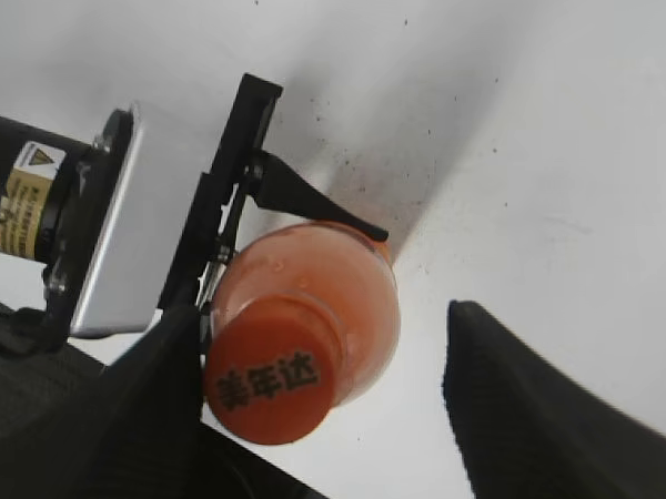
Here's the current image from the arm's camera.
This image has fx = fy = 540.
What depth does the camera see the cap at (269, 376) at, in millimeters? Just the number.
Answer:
111
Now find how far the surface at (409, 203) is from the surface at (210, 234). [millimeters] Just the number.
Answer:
157
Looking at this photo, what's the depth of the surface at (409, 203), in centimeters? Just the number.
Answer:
34.3
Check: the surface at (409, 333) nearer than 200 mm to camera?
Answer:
No.
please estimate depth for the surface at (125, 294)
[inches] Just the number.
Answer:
6.3
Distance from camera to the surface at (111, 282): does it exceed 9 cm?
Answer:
Yes.
